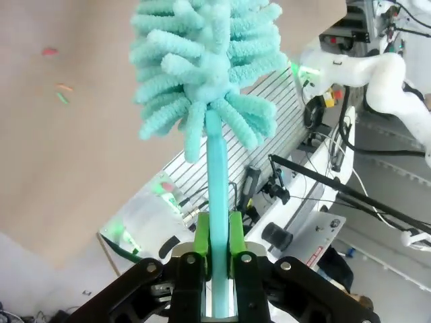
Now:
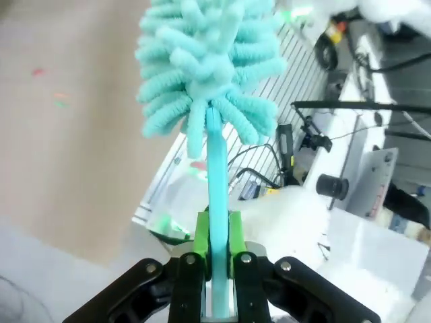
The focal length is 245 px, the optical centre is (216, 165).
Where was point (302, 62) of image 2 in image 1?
[290, 114]
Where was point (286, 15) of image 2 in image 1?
[294, 67]
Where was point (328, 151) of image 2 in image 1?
[283, 203]
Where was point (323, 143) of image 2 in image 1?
[282, 196]
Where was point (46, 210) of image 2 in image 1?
[13, 202]
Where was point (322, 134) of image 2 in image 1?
[284, 187]
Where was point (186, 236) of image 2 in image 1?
[135, 250]
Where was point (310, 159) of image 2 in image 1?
[264, 205]
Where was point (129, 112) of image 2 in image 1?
[128, 128]
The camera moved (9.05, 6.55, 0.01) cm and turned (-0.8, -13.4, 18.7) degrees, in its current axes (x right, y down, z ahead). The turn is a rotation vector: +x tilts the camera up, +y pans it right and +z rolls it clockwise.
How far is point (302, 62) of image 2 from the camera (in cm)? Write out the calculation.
In image 1: (290, 114)
Lens distortion: too large to triangulate
Depth ≈ 85.1 cm
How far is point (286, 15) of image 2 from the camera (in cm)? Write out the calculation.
In image 1: (294, 67)
Lens distortion: too large to triangulate
Depth ≈ 76.0 cm
